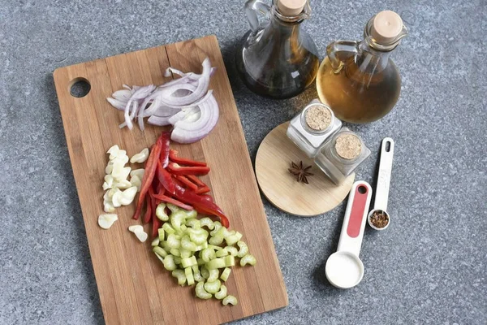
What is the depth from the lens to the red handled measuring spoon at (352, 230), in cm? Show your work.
Edge pixels: (355, 181), (345, 289)
Physical size across the line of sight ≈ 12.7 cm
Size in the image = √((355 − 345)² + (289 − 181)²) = 108 px
Focal length ≈ 850 px
Depth = focal length × physical size / size in the image = 850 × 12.7 / 108 = 100.0 cm
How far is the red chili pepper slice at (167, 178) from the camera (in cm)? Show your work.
Edge pixels: (156, 168), (175, 192)
Physical size across the line of sight ≈ 3.4 cm
Size in the image = √((175 − 156)² + (192 − 168)²) = 31 px
Depth = focal length × physical size / size in the image = 850 × 3.4 / 31 = 93.2 cm
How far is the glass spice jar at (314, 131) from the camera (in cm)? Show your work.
Edge pixels: (330, 108), (295, 145)
Physical size across the line of sight ≈ 5.7 cm
Size in the image = √((330 − 295)² + (145 − 108)²) = 51 px
Depth = focal length × physical size / size in the image = 850 × 5.7 / 51 = 95.0 cm
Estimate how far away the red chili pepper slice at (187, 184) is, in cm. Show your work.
Edge pixels: (174, 174), (196, 191)
Physical size across the line of sight ≈ 3.2 cm
Size in the image = √((196 − 174)² + (191 − 174)²) = 28 px
Depth = focal length × physical size / size in the image = 850 × 3.2 / 28 = 97.1 cm
